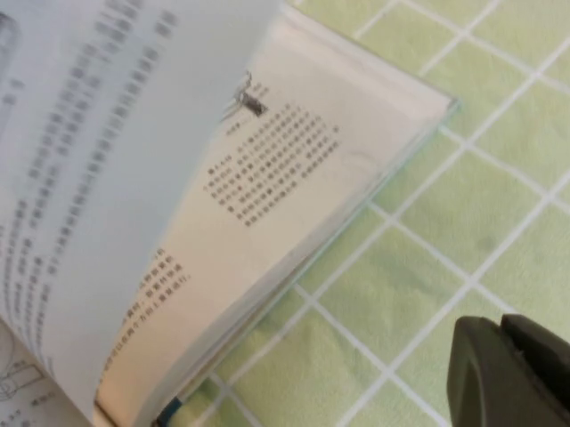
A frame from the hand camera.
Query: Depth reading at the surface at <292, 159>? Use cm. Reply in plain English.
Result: It's about 23.5 cm away.
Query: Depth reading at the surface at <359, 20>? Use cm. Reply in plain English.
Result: It's about 29.4 cm away.
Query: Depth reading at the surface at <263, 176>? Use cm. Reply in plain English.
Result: It's about 23.1 cm away.
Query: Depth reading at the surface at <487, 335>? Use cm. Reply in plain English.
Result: It's about 9.9 cm away.
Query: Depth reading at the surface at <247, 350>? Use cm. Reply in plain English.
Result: It's about 21.8 cm away.
